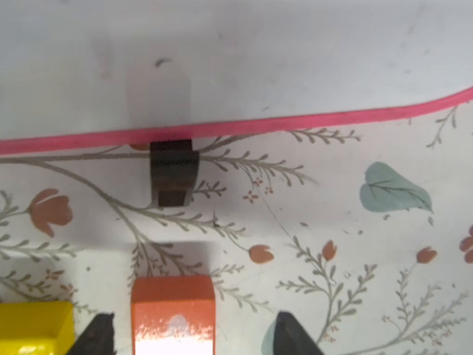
the block at (174,301) less than 3 cm from the end effector fingertips
Reply YES or NO.
YES
